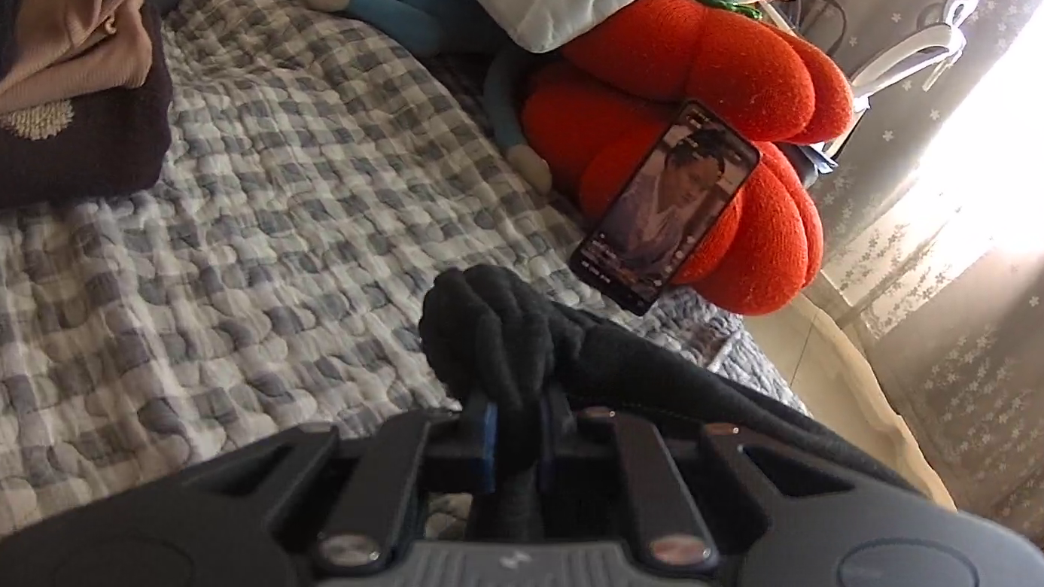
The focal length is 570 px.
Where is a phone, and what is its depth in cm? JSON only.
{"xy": [700, 162], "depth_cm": 41.2}
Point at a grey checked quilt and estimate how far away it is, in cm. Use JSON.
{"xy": [101, 346], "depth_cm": 19.4}
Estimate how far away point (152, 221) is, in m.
0.261
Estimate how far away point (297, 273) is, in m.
0.296
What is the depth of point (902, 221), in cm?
163.8
